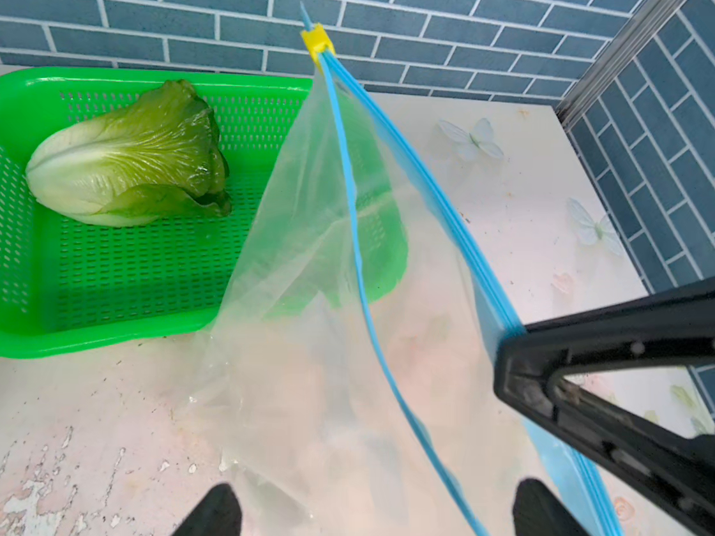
The left/right displacement of the green basket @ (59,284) relative to the tool tip is 30.1 centimeters to the left.
The fingertips would draw level with the green basket after a forward move of 28.7 centimeters.
